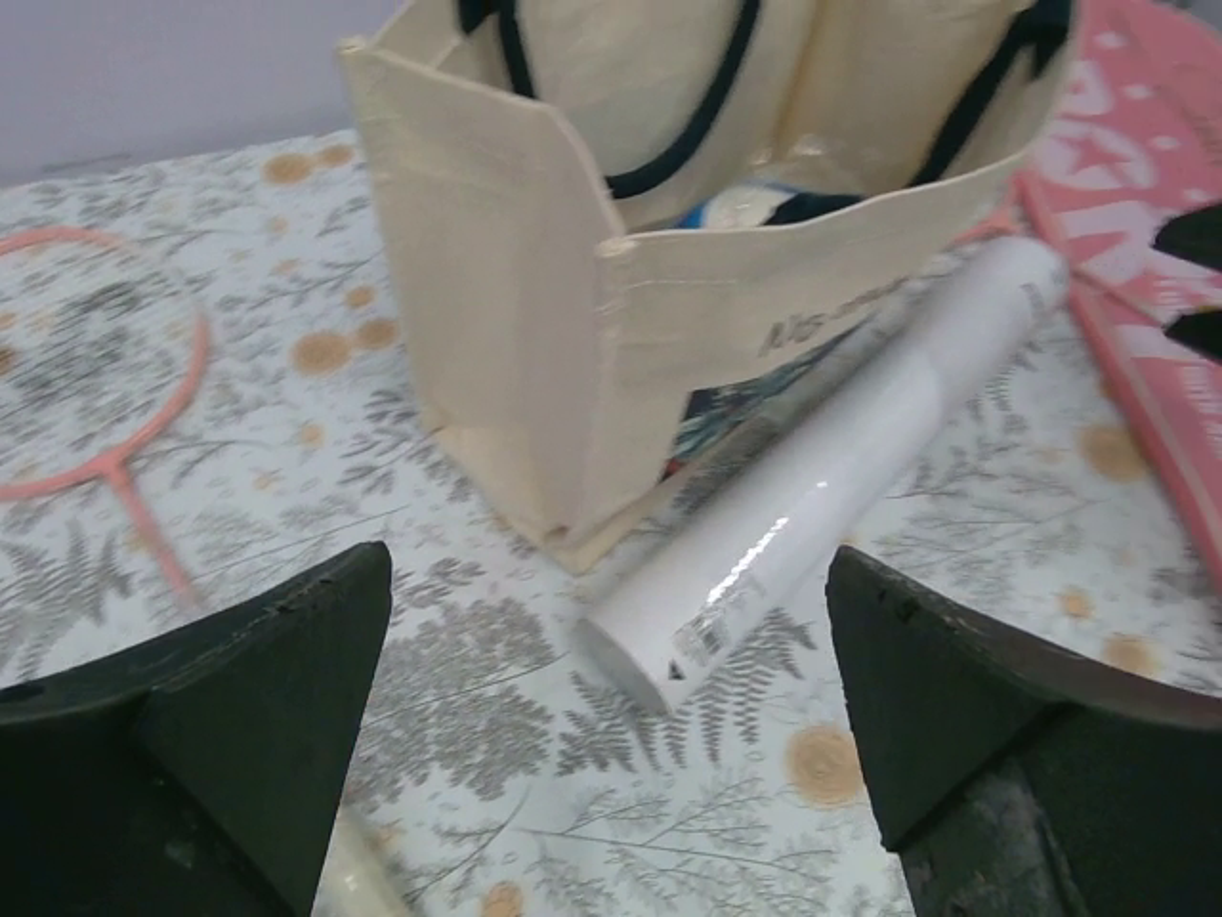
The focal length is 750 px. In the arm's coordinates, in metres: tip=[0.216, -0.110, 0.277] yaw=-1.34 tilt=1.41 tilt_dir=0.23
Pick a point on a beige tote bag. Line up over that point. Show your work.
Beige tote bag: at (541, 134)
Where the gripper would land: (594, 778)
Gap right in the image ≈ -0.023 m
Gap up in the image ≈ 0.163 m
Image right, in the arm's axes = (cos(yaw), sin(yaw)) = (cos(-1.34), sin(-1.34)) = (0.229, -0.973)
Image up, in the arm's axes = (-sin(yaw), cos(yaw)) = (0.973, 0.229)
Move = gap right * image right + gap up * image up = -0.023 * (0.229, -0.973) + 0.163 * (0.973, 0.229) = (0.153, 0.060) m
New position = tip + move = (0.216, -0.110) + (0.153, 0.060) = (0.369, -0.050) m
Distance to move = sqrt(0.153^2 + 0.060^2) = 0.164 m
Lined up to begin with (within 0.02 m)? 0.164 >= 0.02, so no
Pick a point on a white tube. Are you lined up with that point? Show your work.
White tube: at (694, 602)
Where the gripper would land: (594, 778)
Gap right in the image ≈ 0.047 m
Gap up in the image ≈ 0.072 m
Image right, in the arm's axes = (cos(yaw), sin(yaw)) = (cos(-1.34), sin(-1.34)) = (0.229, -0.973)
Image up, in the arm's axes = (-sin(yaw), cos(yaw)) = (0.973, 0.229)
Move = gap right * image right + gap up * image up = 0.047 * (0.229, -0.973) + 0.072 * (0.973, 0.229) = (0.081, -0.029) m
New position = tip + move = (0.216, -0.110) + (0.081, -0.029) = (0.297, -0.139) m
Distance to move = sqrt(0.081^2 + (-0.029)^2) = 0.086 m
Lined up (within 0.02 m)? 0.086 >= 0.02, so no
